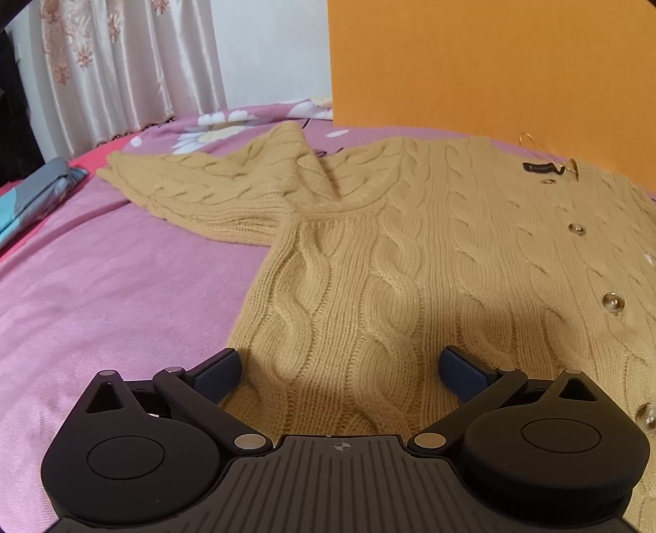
How far from the camera would you say point (427, 316) is, in m? Answer in JSON. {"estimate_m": 0.157}
What's the range from the camera to point (256, 349), in m? Answer in JSON. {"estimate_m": 0.143}
Camera-to-point (367, 249) range, in m? Answer in JSON. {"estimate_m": 0.194}
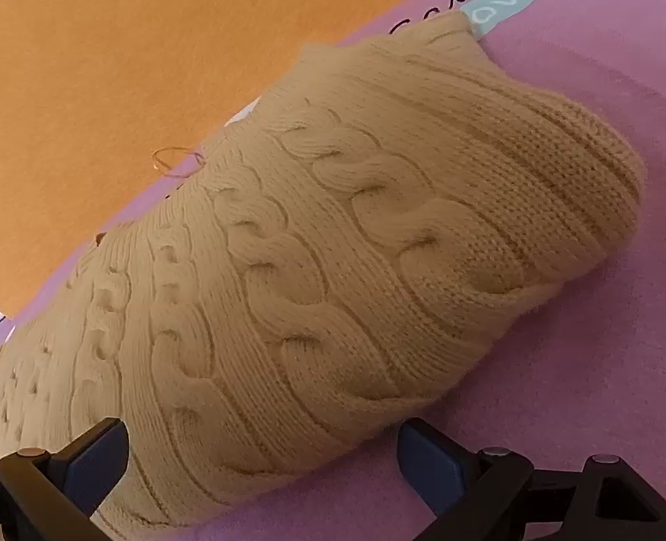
How far from the camera would you say point (134, 135) is, in m? Answer in JSON. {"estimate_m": 0.410}
What's the range from the camera to point (343, 422), in m? Answer in JSON. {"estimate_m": 0.140}
Camera-to-point (216, 13) range, in m? Answer in JSON. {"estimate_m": 0.360}
